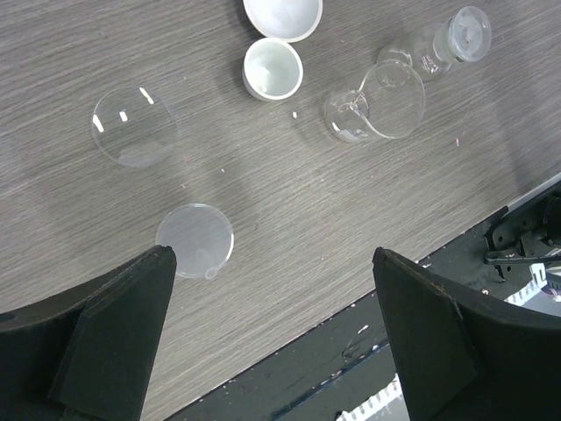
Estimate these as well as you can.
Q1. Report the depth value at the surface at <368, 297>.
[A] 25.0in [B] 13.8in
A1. B

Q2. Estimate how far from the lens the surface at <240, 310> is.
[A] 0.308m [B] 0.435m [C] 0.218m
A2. A

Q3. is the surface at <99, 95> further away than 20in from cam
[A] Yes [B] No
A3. B

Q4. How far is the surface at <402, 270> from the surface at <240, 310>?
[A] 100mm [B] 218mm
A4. B

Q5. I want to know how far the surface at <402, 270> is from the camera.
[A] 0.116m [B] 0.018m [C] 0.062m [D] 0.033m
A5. A

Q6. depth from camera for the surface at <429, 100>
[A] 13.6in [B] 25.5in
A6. A

